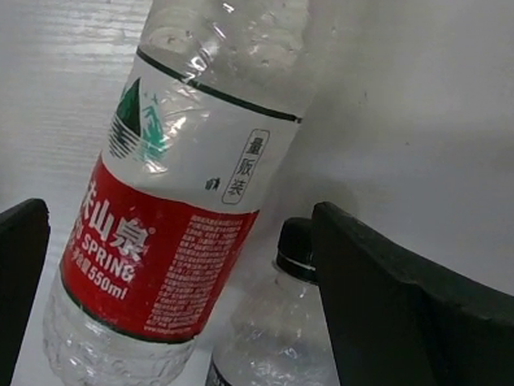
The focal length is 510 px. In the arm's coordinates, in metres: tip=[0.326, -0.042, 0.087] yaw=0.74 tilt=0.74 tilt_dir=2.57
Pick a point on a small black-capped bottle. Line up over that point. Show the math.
Small black-capped bottle: at (284, 385)
Where the gripper would land: (186, 202)
Error right in the image ≈ 0.031 m
Error up in the image ≈ -0.067 m
Image right, in the arm's axes = (cos(yaw), sin(yaw)) = (cos(0.74), sin(0.74)) = (0.738, 0.674)
Image up, in the arm's axes = (-sin(yaw), cos(yaw)) = (-0.674, 0.738)
Move = error right × image right + error up × image up = 0.031 × (0.738, 0.674) + (-0.067) × (-0.674, 0.738) = (0.068, -0.029) m
Target = tip + move = (0.326, -0.042) + (0.068, -0.029) = (0.394, -0.071) m
Length of the move = √(0.068² + (-0.029)²) = 0.074 m
Lined up to begin with (within 0.02 m)? 0.074 ≥ 0.02, so no
